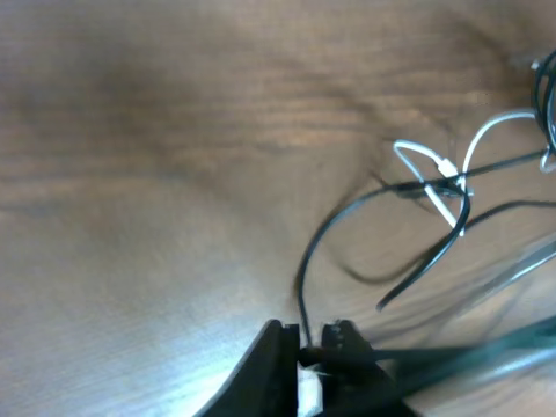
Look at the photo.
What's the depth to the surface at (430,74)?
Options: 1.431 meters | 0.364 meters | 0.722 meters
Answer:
0.364 meters
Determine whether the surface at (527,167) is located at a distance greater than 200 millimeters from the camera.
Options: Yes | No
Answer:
Yes
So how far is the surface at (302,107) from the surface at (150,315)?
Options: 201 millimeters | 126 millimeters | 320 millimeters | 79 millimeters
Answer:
201 millimeters
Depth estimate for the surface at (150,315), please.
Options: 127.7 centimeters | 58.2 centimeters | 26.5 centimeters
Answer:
26.5 centimeters
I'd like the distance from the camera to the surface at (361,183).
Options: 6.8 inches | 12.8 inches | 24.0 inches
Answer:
12.8 inches
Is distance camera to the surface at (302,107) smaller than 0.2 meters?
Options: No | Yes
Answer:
No
